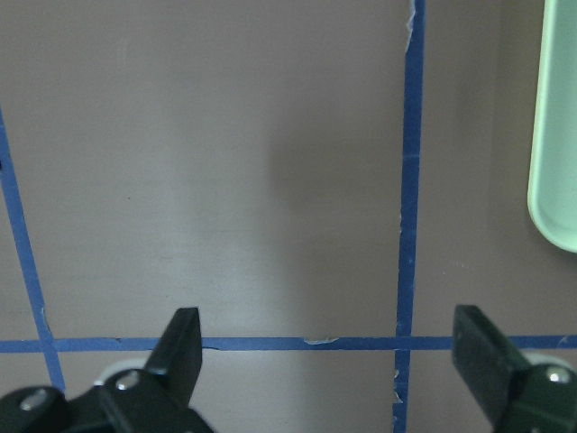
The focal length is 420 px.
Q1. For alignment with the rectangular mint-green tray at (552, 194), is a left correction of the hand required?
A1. nope

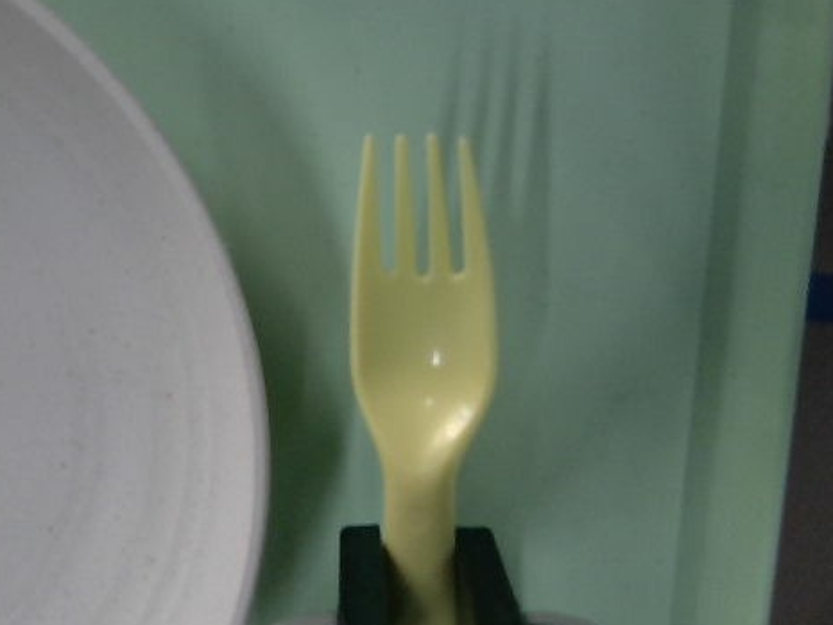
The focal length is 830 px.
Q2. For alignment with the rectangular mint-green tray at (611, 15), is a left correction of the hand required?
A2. nope

